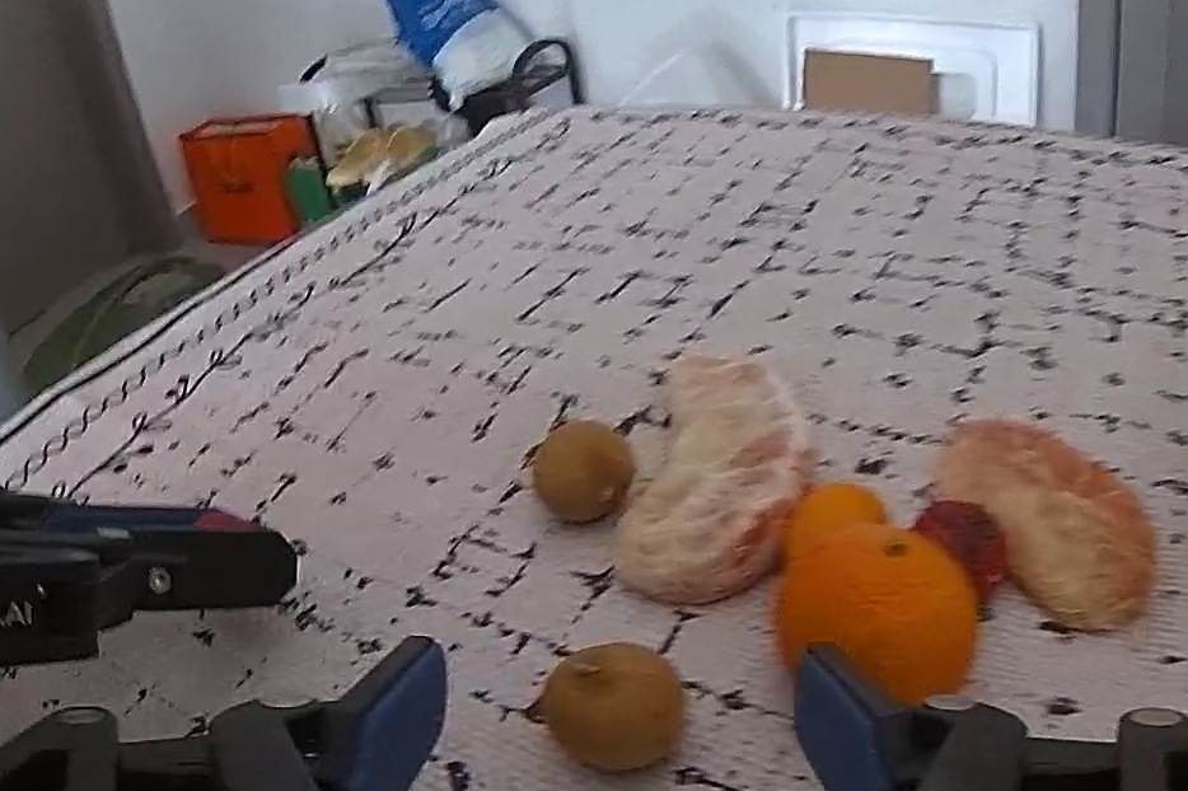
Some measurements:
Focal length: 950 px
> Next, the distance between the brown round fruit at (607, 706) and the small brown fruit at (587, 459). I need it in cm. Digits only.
7.9
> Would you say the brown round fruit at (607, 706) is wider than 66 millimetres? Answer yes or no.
No
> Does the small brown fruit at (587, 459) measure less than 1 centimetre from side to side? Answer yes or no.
No
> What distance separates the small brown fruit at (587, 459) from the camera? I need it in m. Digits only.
0.239
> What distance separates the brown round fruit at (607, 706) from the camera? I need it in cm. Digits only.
17.5
